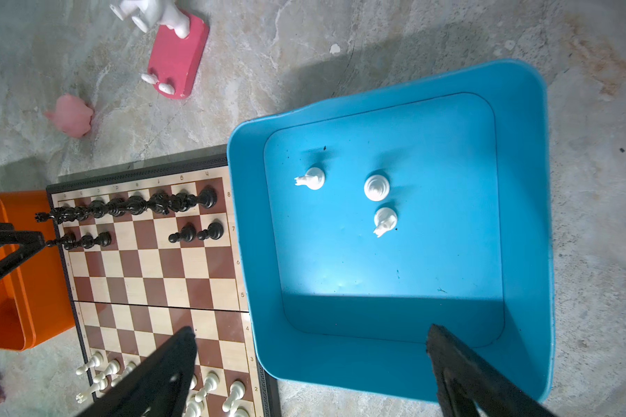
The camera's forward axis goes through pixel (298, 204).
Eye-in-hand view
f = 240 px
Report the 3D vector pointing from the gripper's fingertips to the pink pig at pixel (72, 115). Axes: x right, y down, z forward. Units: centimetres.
-26.4, -14.5, 16.7
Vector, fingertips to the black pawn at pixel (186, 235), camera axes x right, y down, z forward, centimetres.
-12.0, -2.3, 13.6
